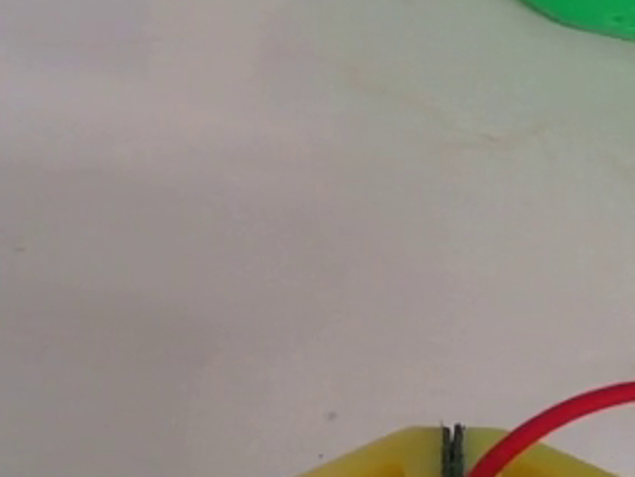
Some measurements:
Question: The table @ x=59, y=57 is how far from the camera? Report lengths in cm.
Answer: 21.3 cm

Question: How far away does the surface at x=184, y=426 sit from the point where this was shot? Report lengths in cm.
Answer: 18.9 cm

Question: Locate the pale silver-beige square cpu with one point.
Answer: can't see any pale silver-beige square cpu

